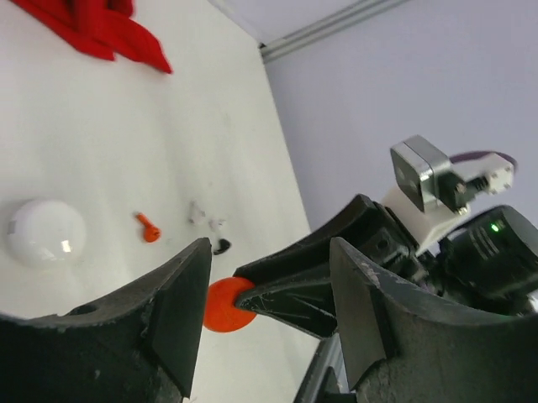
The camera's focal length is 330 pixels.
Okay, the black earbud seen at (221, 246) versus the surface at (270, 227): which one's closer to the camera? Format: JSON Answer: {"answer": "black earbud seen at (221, 246)"}
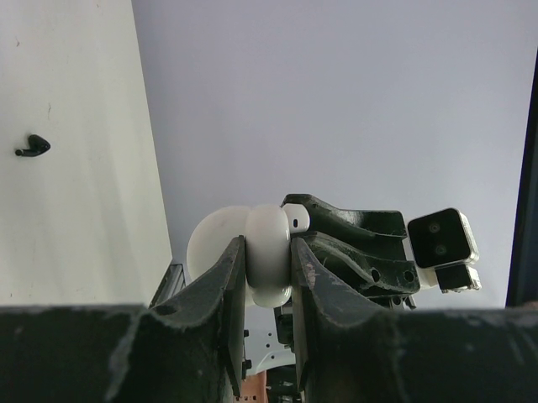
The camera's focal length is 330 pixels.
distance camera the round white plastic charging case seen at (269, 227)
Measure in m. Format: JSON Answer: {"answer_m": 0.141}
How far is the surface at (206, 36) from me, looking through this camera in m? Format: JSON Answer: {"answer_m": 0.695}
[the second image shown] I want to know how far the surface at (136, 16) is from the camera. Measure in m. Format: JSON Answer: {"answer_m": 0.674}
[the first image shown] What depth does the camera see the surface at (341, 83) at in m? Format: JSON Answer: {"answer_m": 0.809}
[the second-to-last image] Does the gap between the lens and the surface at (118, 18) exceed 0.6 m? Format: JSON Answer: {"answer": false}
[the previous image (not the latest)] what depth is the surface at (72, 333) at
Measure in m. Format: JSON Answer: {"answer_m": 0.044}
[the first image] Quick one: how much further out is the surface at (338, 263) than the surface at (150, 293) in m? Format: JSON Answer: {"answer_m": 0.044}
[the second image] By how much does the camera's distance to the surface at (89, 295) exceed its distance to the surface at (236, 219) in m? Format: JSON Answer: {"answer_m": 0.195}
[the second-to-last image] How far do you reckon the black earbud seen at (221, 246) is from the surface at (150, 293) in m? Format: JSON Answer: {"answer_m": 0.355}
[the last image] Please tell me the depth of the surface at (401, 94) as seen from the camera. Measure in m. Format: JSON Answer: {"answer_m": 0.763}
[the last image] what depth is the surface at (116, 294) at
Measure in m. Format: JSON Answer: {"answer_m": 0.422}
